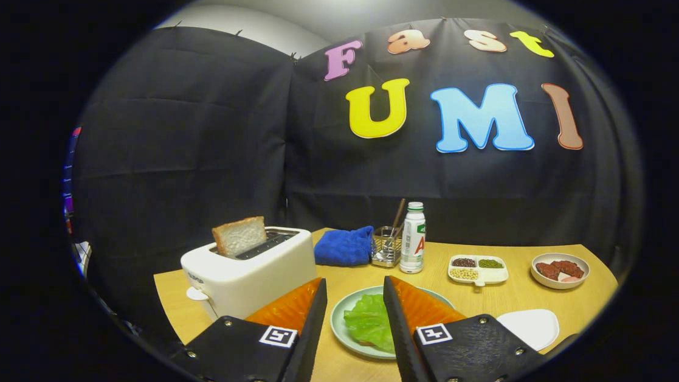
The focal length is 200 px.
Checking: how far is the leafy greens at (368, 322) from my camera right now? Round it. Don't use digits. Twenty-four centimetres.
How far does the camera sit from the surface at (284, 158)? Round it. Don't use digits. One hundred thirteen centimetres.
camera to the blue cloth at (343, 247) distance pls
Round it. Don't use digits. Fifty-three centimetres.
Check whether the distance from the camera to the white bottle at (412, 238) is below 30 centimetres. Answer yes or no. No.
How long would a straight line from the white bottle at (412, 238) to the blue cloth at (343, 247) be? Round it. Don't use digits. Twenty centimetres.
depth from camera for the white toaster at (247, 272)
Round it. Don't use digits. Eighteen centimetres.
